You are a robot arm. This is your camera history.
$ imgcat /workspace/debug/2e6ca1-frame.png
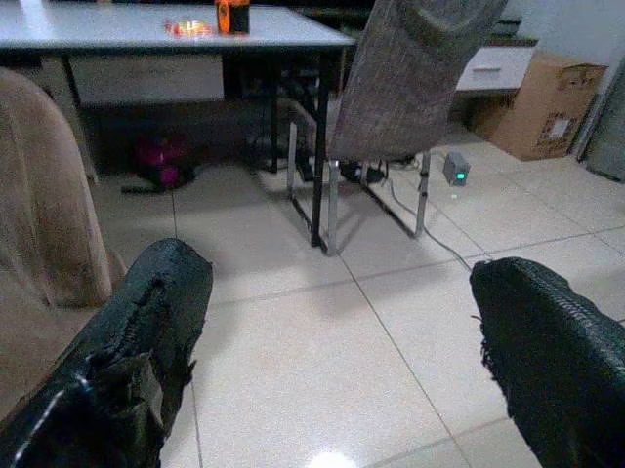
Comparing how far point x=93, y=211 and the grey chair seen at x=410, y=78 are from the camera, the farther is the grey chair seen at x=410, y=78.
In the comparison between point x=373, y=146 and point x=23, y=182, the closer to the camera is point x=23, y=182.
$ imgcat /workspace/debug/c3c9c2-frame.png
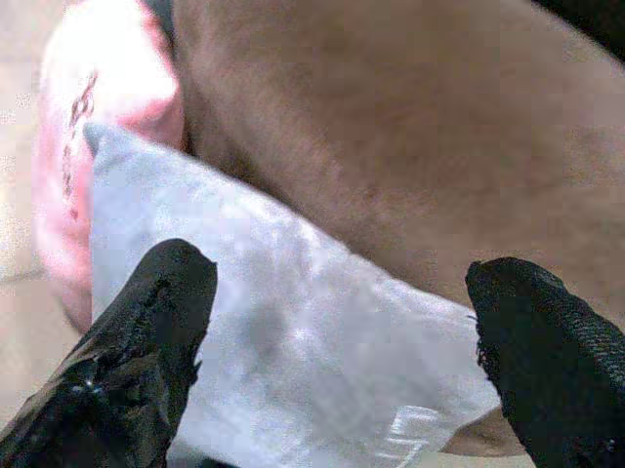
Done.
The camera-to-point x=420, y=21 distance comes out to 34.1 centimetres.
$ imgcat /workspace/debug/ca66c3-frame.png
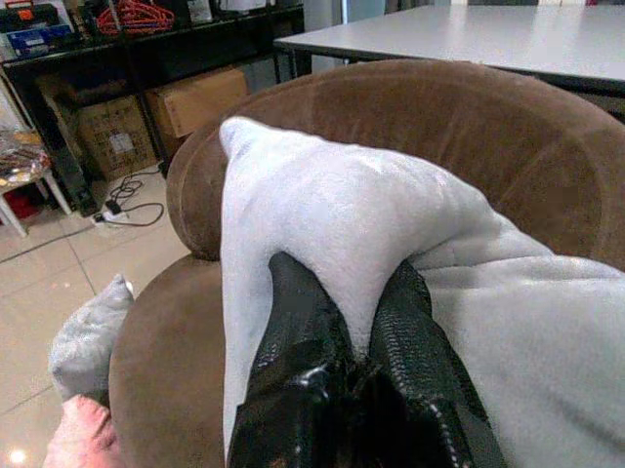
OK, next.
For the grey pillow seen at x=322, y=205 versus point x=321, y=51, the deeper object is point x=321, y=51.
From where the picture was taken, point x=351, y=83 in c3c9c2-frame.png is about 28.5 centimetres away.
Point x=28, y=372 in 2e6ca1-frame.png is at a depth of 59.0 centimetres.
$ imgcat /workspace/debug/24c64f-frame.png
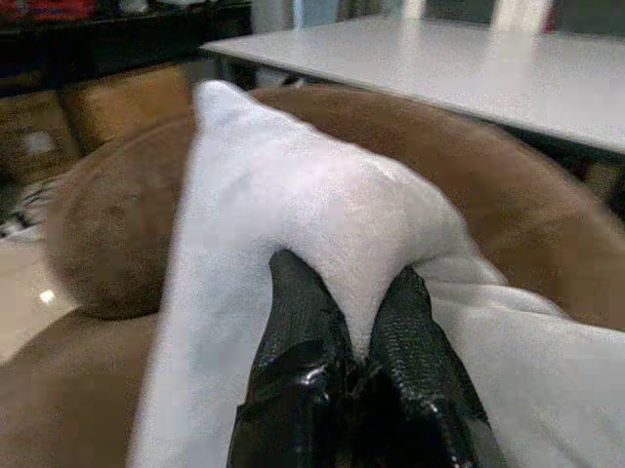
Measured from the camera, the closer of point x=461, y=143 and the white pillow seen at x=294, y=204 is the white pillow seen at x=294, y=204.
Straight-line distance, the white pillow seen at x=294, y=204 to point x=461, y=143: 43.6 centimetres.
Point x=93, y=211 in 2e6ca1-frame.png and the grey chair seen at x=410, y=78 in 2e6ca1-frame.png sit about 83.7 centimetres from each other.
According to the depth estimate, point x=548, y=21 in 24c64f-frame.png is 98.7 centimetres from the camera.
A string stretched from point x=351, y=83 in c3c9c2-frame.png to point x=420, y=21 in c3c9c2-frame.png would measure 11.4 centimetres.
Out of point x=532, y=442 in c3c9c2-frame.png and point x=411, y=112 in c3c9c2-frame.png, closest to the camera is point x=532, y=442 in c3c9c2-frame.png.
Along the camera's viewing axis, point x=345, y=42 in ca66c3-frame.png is 100.7 centimetres out.
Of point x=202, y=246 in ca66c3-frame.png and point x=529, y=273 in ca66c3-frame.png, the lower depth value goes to point x=529, y=273 in ca66c3-frame.png.
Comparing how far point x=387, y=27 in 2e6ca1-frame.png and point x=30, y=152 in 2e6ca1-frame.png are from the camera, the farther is point x=387, y=27 in 2e6ca1-frame.png.
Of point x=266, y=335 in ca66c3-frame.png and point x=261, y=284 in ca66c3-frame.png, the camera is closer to point x=266, y=335 in ca66c3-frame.png.
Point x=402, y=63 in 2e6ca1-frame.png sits 102.6 centimetres from the camera.
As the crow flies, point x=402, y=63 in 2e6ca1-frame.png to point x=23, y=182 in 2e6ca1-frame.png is 87.4 centimetres.
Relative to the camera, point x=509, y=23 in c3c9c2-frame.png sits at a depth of 39.7 centimetres.
